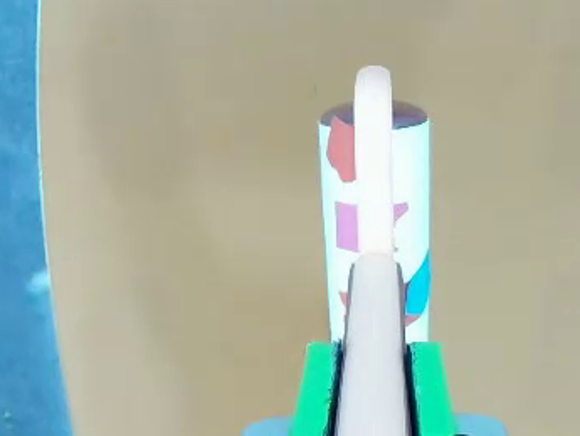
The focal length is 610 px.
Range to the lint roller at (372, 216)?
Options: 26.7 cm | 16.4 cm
16.4 cm
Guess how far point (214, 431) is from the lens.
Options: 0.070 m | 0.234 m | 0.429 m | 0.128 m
0.429 m
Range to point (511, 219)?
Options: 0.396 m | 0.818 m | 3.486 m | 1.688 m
0.396 m
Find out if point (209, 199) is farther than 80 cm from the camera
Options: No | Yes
No
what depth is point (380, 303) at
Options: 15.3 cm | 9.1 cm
15.3 cm
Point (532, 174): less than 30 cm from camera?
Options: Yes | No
No
